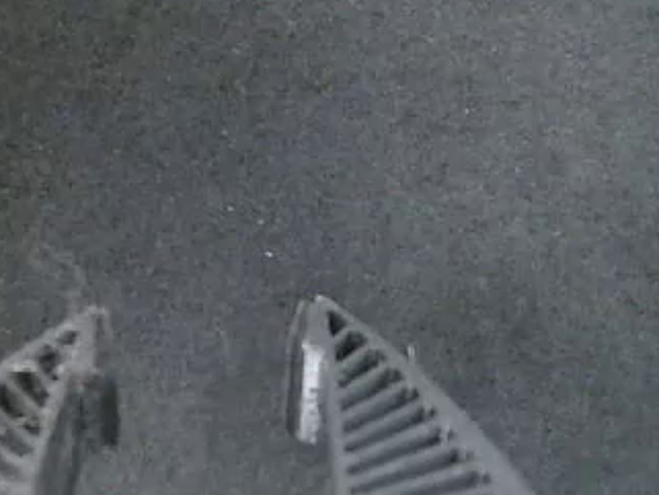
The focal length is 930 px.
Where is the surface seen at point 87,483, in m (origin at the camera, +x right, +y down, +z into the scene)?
(-0.044, 0.043, 0.166)

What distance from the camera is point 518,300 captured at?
0.608ft

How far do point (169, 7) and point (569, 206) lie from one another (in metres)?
0.09

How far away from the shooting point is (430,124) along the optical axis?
19.6 cm

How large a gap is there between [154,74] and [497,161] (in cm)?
7.3

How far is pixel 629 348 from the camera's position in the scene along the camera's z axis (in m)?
0.18

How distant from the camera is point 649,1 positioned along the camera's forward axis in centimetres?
21.0

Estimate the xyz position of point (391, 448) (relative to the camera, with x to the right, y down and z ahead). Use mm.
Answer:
(7, 23, 112)

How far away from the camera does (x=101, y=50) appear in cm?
19.5

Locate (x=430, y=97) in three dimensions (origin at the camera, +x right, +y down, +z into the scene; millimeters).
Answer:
(21, -31, 198)

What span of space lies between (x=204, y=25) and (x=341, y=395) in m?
0.11

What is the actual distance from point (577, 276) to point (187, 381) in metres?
0.08

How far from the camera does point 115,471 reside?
168mm

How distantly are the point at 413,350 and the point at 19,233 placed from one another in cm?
8.0

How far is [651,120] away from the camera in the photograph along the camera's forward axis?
20.1 cm

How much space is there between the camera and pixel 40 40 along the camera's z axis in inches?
7.67

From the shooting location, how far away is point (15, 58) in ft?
0.63

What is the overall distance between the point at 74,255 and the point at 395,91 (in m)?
0.07
